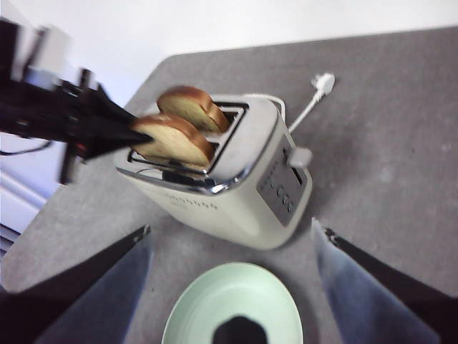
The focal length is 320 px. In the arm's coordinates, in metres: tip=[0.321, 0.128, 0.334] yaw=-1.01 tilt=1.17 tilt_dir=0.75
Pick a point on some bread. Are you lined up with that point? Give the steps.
Bread: at (175, 140)
Where the gripper would land if lowered vertically: below the picture
Offset right in the picture ≈ -0.117 m
Offset up in the picture ≈ 0.215 m
Picture right, in the arm's axes = (cos(yaw), sin(yaw)) = (cos(-1.01), sin(-1.01)) = (0.532, -0.847)
Picture up, in the arm's axes = (-sin(yaw), cos(yaw)) = (0.847, 0.532)
Move = offset right × picture right + offset up × picture up = -0.117 × (0.532, -0.847) + 0.215 × (0.847, 0.532) = (0.120, 0.213) m
Target = tip + move = (0.321, 0.128) + (0.120, 0.213) = (0.441, 0.341) m
Distance to move = √(0.120² + 0.213²) = 0.244 m
Lined up (within 0.02 m)? 0.244 ≥ 0.02, so no
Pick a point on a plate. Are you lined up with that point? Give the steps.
Plate: at (215, 302)
Where the gripper would land if lowered vertically: below the picture
Offset right in the picture ≈ -0.158 m
Offset up in the picture ≈ 0.108 m
Picture right, in the arm's axes = (cos(yaw), sin(yaw)) = (cos(-1.01), sin(-1.01)) = (0.532, -0.847)
Picture up, in the arm's axes = (-sin(yaw), cos(yaw)) = (0.847, 0.532)
Move = offset right × picture right + offset up × picture up = -0.158 × (0.532, -0.847) + 0.108 × (0.847, 0.532) = (0.007, 0.191) m
Target = tip + move = (0.321, 0.128) + (0.007, 0.191) = (0.328, 0.319) m
Distance to move = √(0.007² + 0.191²) = 0.191 m
Lined up (within 0.02 m)? 0.191 ≥ 0.02, so no
